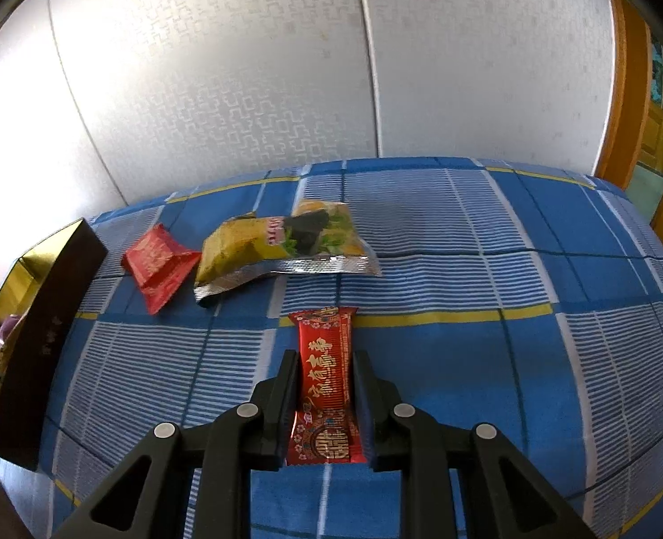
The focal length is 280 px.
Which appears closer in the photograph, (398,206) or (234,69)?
(398,206)

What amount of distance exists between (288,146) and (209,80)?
129 mm

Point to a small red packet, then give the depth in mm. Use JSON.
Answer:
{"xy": [159, 265], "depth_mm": 183}

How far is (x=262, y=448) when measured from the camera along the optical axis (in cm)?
6.3

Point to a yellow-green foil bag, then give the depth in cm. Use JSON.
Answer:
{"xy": [281, 245], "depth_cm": 15.4}

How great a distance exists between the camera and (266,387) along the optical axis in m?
0.090

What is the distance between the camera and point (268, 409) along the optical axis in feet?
0.253

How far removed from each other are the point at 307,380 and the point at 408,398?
4.8 cm

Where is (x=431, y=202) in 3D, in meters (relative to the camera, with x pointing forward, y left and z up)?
(0.205, -0.080, 0.054)

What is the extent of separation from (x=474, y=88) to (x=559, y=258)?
21.5 cm

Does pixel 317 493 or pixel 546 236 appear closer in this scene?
pixel 317 493

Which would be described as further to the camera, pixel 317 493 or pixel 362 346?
pixel 362 346

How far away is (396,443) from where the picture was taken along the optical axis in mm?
66

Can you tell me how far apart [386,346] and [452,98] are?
0.928 ft

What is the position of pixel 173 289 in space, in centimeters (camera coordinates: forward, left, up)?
(17.1, 11.2, -1.3)

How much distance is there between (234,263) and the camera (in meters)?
0.161

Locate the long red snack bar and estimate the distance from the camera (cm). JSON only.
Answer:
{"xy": [326, 388], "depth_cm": 10.3}

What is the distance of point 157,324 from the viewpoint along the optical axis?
6.37 inches

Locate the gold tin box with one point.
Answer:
(49, 330)

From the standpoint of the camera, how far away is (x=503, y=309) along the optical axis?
13.5cm

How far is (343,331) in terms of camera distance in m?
0.120
